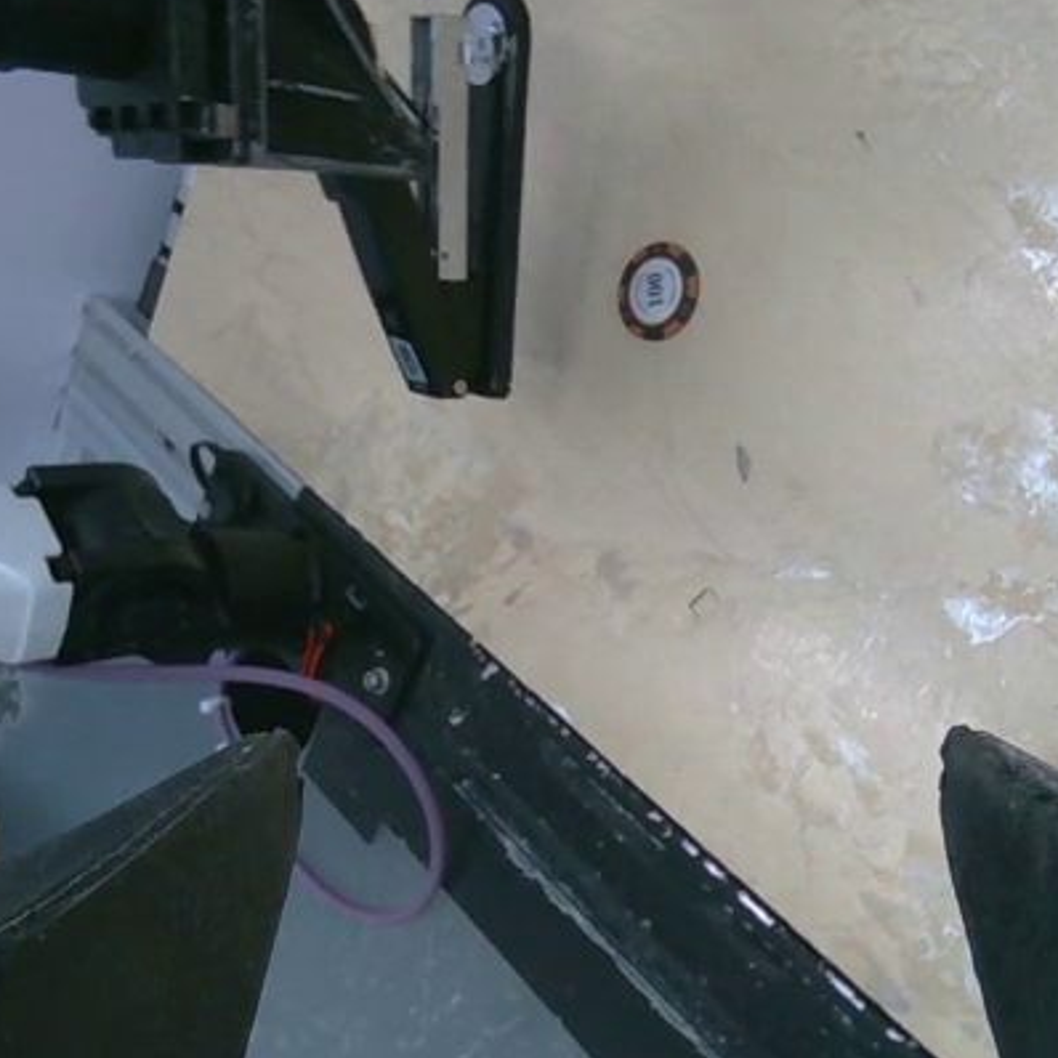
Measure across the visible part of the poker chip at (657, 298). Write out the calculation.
True size ≈ 4.0 cm
Endpoints: (657, 243), (657, 341)
Apparent size = 341 − 243 = 98 px
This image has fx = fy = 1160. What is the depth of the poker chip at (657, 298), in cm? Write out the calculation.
Distance = focal length × true size / apparent size = 1160 × 4.0 / 98 = 47.3 cm
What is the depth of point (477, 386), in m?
0.468
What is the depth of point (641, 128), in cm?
47.9
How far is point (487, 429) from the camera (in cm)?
54.0
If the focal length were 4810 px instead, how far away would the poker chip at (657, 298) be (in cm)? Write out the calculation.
Distance = focal length × true size / apparent size = 4810 × 4.0 / 98 = 196.3 cm
